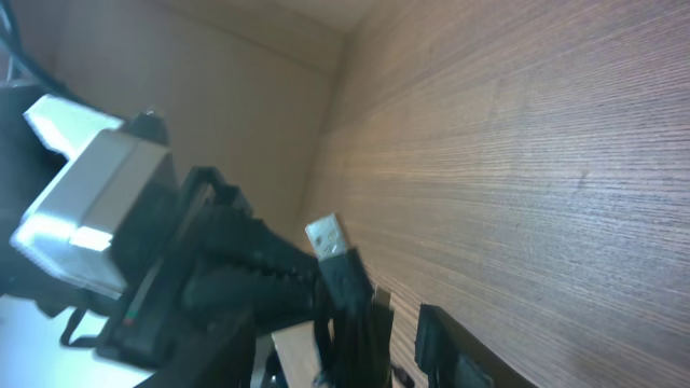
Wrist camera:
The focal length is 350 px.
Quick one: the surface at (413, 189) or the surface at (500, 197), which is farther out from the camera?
the surface at (413, 189)
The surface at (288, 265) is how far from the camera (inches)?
6.2 inches
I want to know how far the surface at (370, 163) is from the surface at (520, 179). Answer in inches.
11.9 inches
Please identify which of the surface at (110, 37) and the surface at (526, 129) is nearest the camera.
the surface at (526, 129)
